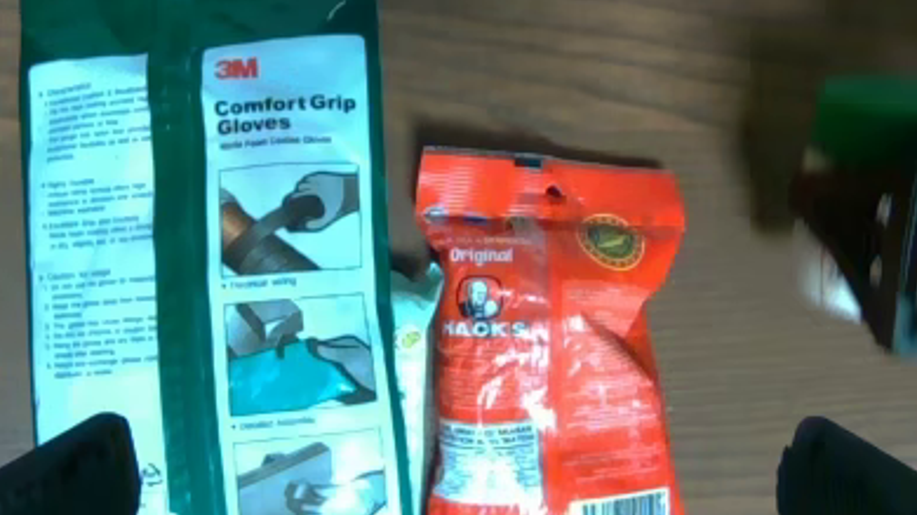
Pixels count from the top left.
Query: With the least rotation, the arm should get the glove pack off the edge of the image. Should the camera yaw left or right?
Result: right
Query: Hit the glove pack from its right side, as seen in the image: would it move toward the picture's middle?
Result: no
